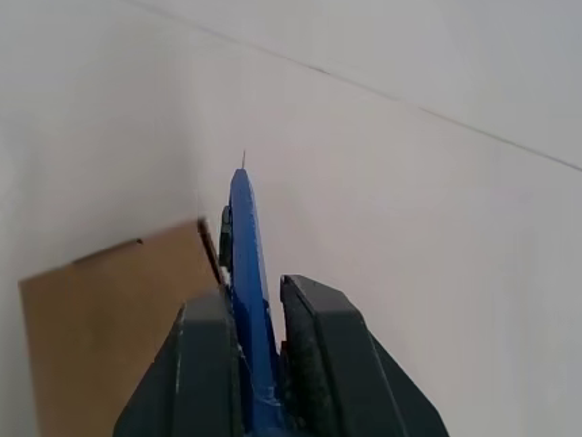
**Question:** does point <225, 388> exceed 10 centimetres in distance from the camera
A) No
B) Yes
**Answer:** A)

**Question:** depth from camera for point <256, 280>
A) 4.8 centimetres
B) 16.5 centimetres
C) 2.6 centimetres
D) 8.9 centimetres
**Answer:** D)

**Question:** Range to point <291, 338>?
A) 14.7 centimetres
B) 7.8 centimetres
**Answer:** B)

